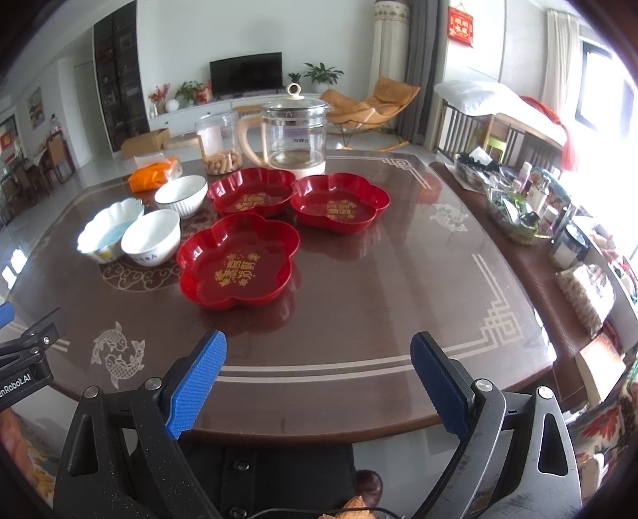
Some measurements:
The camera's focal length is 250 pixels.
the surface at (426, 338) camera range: 99 millimeters
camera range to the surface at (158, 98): 2116 millimeters
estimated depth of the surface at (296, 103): 442 millimeters
